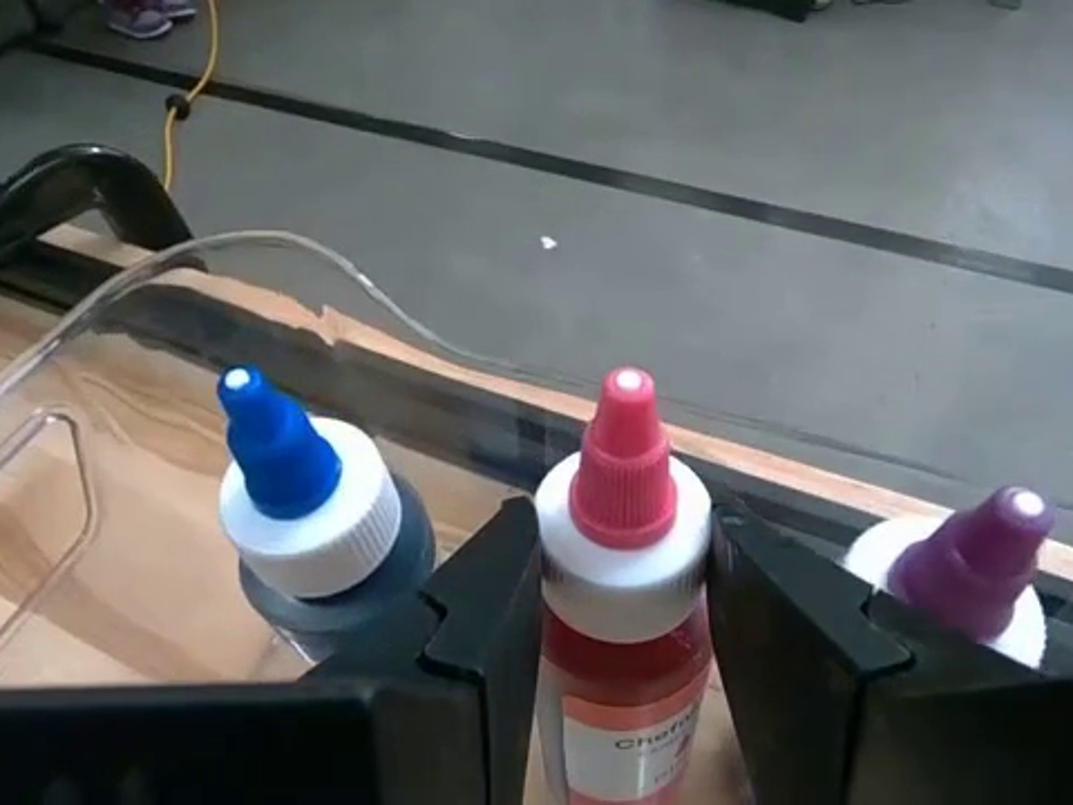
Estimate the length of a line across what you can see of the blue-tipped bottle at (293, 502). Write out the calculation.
True span ≈ 2.7 cm
Edge pixels: (238, 549), (370, 439)
Span in pixels = √((370 − 238)² + (549 − 439)²) = 172 px
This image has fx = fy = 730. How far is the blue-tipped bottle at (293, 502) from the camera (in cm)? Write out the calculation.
Depth = focal length × true span / span in pixels = 730 × 2.7 / 172 = 11.5 cm
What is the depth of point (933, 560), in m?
0.093
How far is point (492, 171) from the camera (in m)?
1.725
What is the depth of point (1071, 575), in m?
0.188
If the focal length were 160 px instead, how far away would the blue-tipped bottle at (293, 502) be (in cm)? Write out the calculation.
Depth = focal length × true span / span in pixels = 160 × 2.7 / 172 = 2.5 cm
